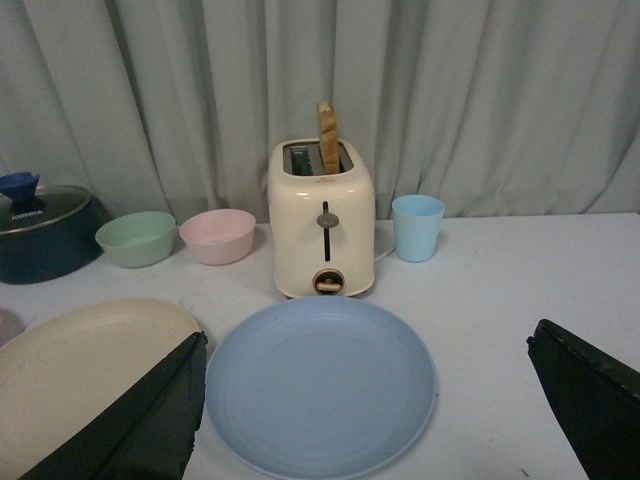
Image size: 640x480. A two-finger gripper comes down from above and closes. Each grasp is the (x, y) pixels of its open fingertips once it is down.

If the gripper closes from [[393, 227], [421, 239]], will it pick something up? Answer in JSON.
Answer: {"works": false, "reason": "finger_hits_object"}

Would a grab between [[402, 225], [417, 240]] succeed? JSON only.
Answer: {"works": false, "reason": "slips"}

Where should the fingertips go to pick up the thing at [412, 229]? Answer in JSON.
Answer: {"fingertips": [[386, 226], [446, 233]]}

